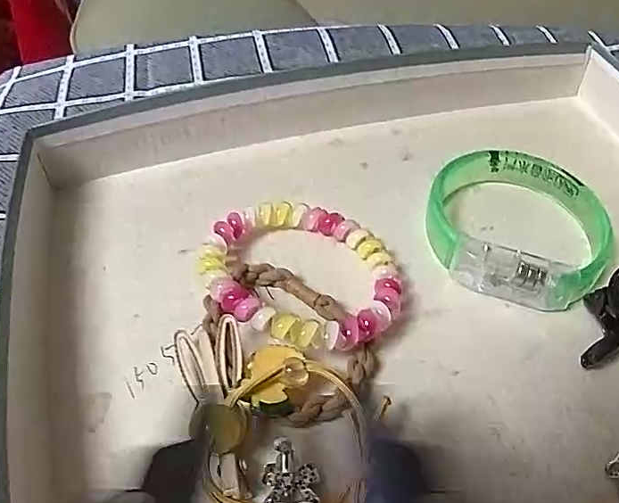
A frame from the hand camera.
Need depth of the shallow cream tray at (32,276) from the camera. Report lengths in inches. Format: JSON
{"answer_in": 6.9}
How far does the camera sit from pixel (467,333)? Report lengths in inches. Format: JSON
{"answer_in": 6.9}
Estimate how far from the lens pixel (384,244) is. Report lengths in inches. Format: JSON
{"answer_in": 7.6}
